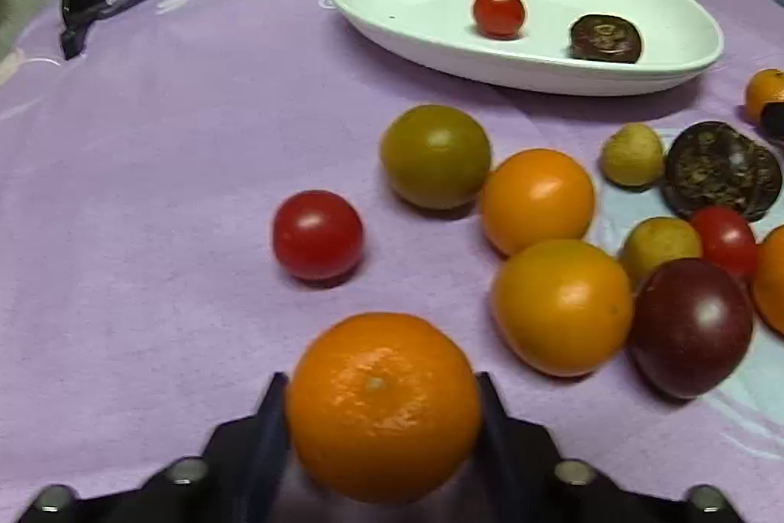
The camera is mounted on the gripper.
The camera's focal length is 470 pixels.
Q: Determine the physical width of the cherry tomato located at [317, 229].
A: 1.1 inches
Q: Depth reading at the dark brown fruit located at [693, 321]?
A: 3.8 inches
Q: Need depth of the cherry tomato located at [317, 229] from the camera.
A: 5.4 inches
